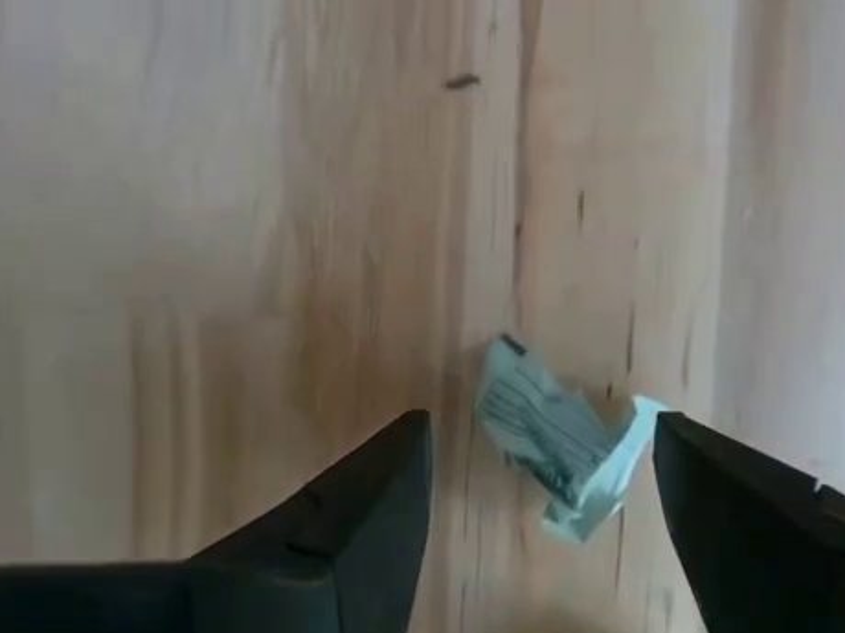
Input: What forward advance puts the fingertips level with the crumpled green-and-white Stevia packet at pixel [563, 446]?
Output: Approx. 0.7 cm.
